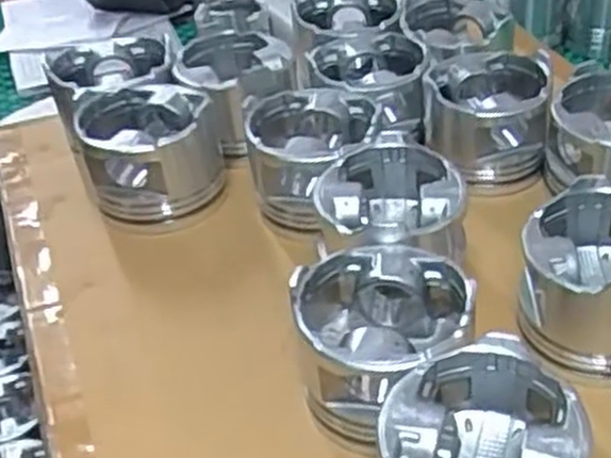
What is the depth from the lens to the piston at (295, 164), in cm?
63.6
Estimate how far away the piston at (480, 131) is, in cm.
67.5
